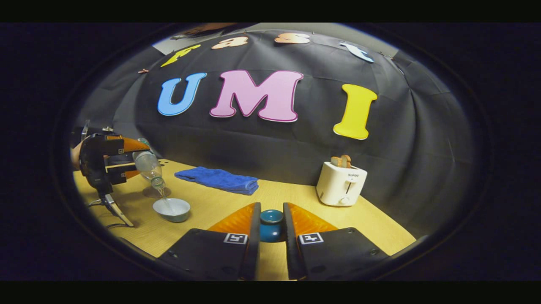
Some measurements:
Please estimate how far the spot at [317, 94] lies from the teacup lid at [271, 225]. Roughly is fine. 0.53 meters
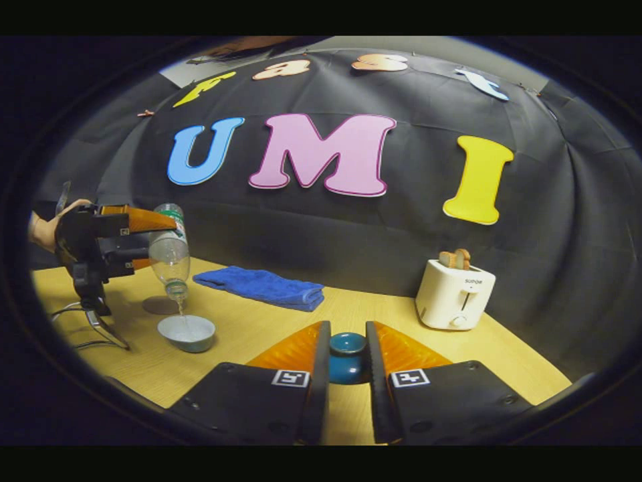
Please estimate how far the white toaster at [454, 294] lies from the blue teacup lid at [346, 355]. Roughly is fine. 0.29 meters
